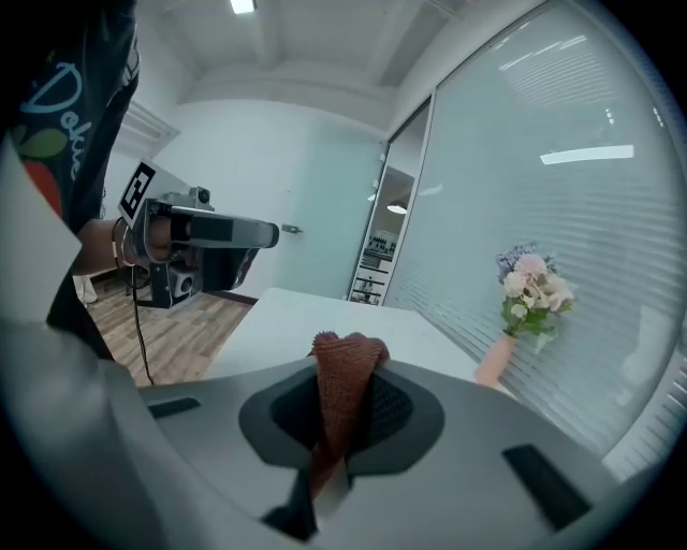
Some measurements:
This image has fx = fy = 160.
Is the spot at x=483, y=251 farther from the camera than the spot at x=224, y=202? True or false? False.
Depth of the spot at x=326, y=271 from the viewer? Answer in cm. Number only. 182.2
Locate the rust-brown terry cloth with one point. x=341, y=409
